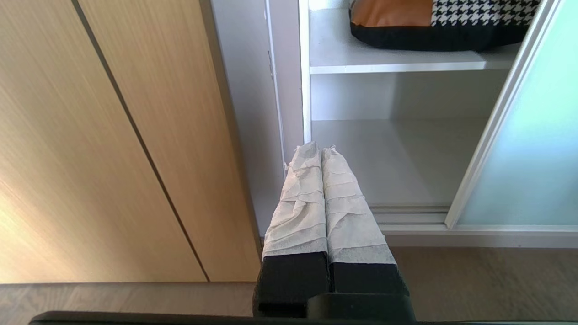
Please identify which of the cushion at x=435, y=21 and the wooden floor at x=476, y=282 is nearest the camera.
the cushion
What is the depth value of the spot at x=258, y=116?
22.2 in
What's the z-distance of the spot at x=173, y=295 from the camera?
32.5 in
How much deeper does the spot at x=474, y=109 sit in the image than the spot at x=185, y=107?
31.6 in
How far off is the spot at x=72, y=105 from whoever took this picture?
15.5 in
